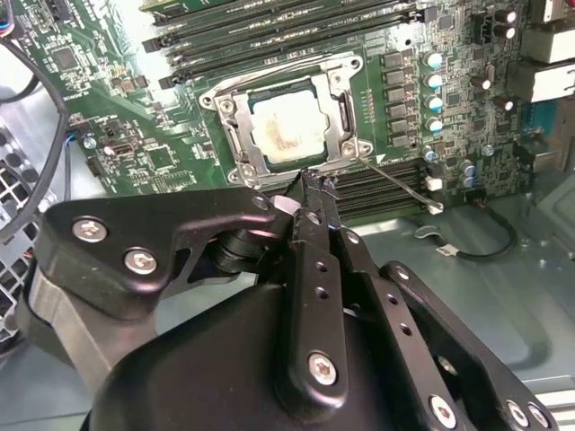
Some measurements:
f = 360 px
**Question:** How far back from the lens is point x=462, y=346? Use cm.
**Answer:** It's 9.3 cm away.

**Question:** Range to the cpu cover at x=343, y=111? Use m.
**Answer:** That's 0.224 m.

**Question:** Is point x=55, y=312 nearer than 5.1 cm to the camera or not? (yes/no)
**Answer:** No.

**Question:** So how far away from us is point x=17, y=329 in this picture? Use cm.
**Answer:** Around 23.7 cm.

